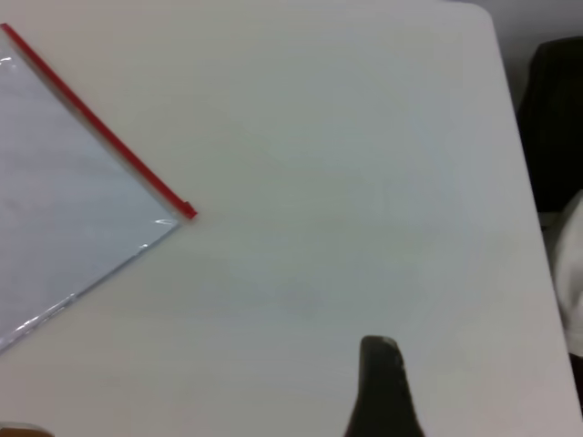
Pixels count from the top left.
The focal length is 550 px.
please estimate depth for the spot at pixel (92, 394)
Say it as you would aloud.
forty-five centimetres
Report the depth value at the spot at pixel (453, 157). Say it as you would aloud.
sixty centimetres
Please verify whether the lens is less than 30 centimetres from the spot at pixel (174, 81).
no
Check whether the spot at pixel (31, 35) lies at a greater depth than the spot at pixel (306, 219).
yes
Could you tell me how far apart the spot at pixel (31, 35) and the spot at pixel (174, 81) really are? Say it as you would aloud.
eighteen centimetres
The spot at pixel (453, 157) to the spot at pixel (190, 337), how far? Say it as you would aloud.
thirty-four centimetres
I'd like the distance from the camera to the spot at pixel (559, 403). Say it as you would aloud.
forty-seven centimetres
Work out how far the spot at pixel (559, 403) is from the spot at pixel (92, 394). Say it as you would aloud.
thirty-nine centimetres
